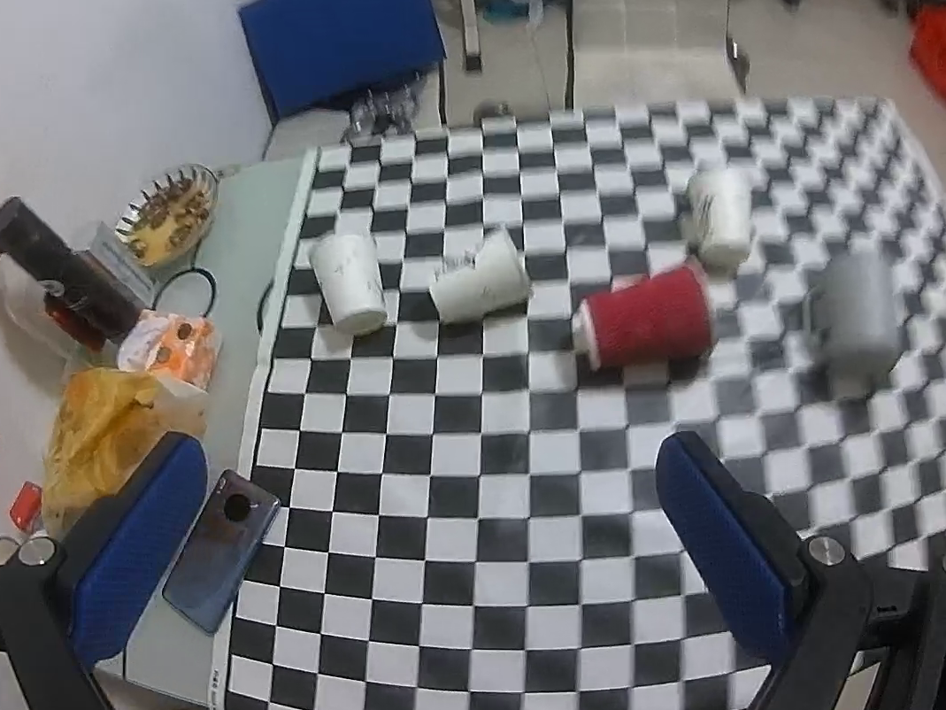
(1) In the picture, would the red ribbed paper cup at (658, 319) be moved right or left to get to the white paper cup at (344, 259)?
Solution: Left
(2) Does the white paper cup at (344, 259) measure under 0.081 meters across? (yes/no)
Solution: Yes
